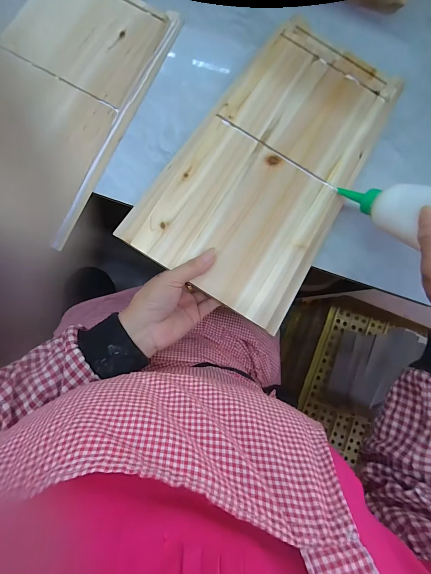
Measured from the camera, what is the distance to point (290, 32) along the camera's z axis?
0.41 meters

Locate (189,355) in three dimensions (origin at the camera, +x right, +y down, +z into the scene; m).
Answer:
(-0.036, 0.096, 0.419)

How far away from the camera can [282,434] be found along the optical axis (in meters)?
0.21

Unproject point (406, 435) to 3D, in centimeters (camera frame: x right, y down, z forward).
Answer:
(20.0, 15.6, 31.3)

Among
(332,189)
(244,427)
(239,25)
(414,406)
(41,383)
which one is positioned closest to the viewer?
(244,427)

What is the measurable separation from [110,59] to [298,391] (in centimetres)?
79.7

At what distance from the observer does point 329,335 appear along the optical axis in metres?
0.79

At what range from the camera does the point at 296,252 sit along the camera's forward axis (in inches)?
14.49

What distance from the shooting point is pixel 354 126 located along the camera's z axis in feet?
1.29

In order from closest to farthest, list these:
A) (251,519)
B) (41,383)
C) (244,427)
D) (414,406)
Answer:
1. (251,519)
2. (244,427)
3. (41,383)
4. (414,406)

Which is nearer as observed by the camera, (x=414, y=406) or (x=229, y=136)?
(x=414, y=406)

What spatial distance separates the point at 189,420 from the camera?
208 millimetres

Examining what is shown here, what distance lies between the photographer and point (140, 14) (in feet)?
1.35

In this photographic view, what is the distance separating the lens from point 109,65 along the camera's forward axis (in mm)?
406

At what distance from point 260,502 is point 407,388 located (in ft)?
0.79

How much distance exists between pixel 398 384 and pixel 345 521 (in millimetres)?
215

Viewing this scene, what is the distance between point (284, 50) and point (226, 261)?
0.30 m

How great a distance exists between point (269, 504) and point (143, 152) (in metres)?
0.41

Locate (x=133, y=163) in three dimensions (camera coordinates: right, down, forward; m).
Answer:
(-0.113, -0.170, 0.408)

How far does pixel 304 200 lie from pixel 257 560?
1.141 feet

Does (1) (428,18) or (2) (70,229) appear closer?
(2) (70,229)

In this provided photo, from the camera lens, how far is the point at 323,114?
1.287 feet

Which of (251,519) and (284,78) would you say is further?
(284,78)
